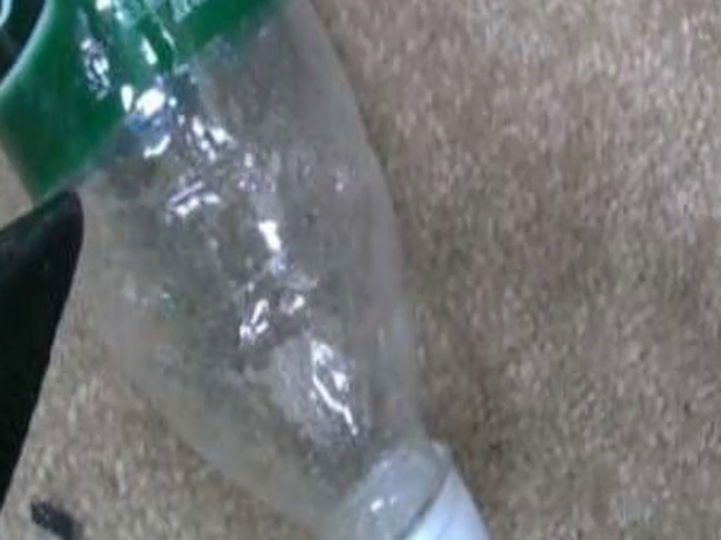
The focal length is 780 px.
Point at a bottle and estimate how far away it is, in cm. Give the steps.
Position in the image: (195, 155)
Edges: (26, 186), (327, 37)
Span in the image = sqrt((327 - 26)**2 + (186 - 37)**2) = 336 px
Physical span ~ 6.1 cm
Distance from the camera = focal length * physical span / span in the image = 780 * 6.1 / 336 = 14.2 cm
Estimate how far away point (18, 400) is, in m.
0.100
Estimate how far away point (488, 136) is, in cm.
17.8
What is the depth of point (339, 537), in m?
0.154
